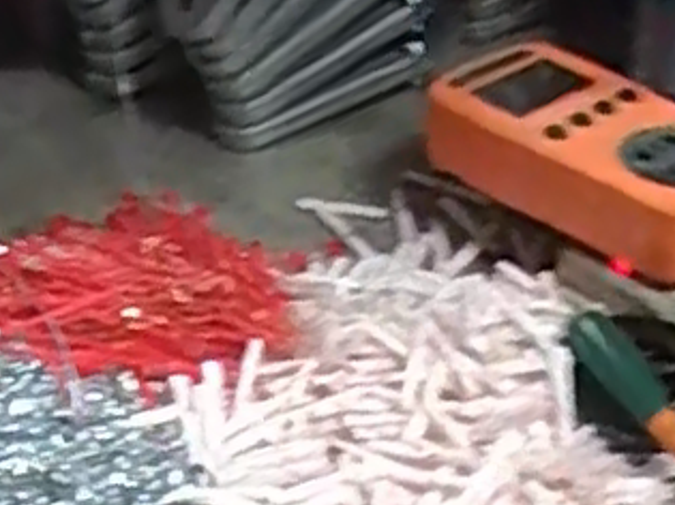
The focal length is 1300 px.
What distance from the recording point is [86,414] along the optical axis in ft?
1.46

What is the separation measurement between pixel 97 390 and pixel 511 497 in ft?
0.49

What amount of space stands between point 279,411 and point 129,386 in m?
0.06

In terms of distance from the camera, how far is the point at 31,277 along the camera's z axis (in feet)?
1.60

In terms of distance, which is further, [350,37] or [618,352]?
[350,37]

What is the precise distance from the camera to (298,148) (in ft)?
1.91

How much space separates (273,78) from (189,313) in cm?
13.5

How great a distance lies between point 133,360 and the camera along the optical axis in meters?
0.46

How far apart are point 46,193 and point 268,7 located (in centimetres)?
15.4

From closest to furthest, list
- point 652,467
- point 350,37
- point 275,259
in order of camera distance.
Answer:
point 652,467 → point 275,259 → point 350,37

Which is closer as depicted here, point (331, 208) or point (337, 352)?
point (337, 352)

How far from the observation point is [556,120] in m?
0.47

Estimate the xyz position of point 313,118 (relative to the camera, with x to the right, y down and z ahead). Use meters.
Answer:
(-0.011, -0.059, 0.577)

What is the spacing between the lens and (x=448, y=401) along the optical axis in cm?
42.2

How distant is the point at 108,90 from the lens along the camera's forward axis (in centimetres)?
58.9

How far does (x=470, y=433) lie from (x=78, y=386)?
0.14m

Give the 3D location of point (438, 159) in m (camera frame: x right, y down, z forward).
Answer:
(0.039, -0.036, 0.510)

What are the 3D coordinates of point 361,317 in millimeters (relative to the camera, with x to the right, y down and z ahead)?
(8, 23, 455)

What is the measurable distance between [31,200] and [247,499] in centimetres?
24.7

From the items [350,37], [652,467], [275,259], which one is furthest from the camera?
[350,37]

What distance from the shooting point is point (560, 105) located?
1.567 ft

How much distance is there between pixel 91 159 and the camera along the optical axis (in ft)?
1.93

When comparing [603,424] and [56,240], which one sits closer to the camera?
[603,424]
